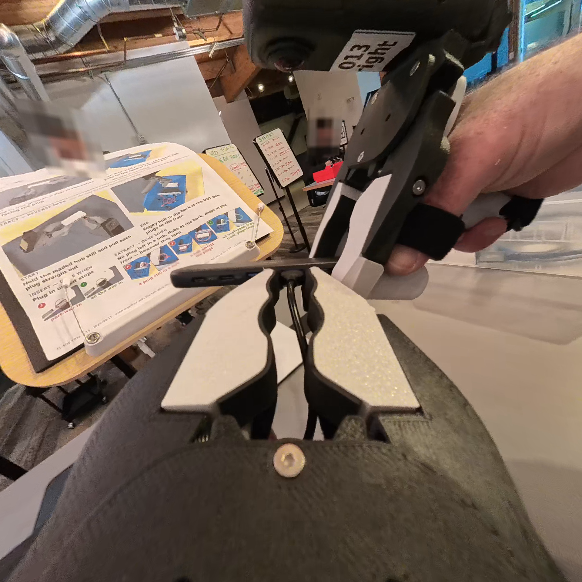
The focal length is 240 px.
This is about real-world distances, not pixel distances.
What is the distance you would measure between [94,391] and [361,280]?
8.497 feet

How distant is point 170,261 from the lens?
29.9cm

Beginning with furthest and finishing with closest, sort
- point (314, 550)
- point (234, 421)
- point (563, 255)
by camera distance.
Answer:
point (563, 255)
point (234, 421)
point (314, 550)

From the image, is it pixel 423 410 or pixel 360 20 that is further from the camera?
pixel 360 20

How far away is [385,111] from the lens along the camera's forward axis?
131 mm

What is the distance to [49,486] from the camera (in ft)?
1.123

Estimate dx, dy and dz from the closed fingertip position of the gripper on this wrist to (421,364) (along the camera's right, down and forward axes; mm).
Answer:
(39, 33, -69)

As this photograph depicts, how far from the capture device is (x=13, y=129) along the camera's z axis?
2670 millimetres

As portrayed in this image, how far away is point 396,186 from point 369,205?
1.8 centimetres

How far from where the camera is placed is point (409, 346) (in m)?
0.079

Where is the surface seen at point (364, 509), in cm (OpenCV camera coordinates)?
(1.3, 3.8, 4.3)

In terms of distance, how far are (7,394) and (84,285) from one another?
13.745ft

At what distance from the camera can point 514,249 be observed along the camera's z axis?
0.330 meters

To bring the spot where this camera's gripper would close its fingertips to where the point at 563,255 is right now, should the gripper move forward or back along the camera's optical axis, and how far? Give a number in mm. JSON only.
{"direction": "forward", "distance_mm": 155}

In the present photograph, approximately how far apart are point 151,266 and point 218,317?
0.818 feet

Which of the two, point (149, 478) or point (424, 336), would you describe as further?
point (424, 336)

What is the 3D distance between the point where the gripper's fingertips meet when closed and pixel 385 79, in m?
0.127

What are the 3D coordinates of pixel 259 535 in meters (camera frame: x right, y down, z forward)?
(-0.005, 0.040, 0.040)

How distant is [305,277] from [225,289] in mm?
2701

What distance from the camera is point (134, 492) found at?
0.147 ft

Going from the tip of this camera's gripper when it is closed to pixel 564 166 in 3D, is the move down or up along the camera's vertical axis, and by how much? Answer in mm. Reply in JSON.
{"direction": "up", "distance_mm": 51}

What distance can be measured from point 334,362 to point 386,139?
112 millimetres

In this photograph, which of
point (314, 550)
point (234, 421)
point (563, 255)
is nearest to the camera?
point (314, 550)

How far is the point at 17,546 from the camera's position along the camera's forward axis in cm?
28.4

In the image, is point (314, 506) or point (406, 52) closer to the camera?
point (314, 506)

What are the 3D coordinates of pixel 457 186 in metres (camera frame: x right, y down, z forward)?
(0.078, -0.049, 0.115)

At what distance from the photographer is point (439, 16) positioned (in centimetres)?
10.7
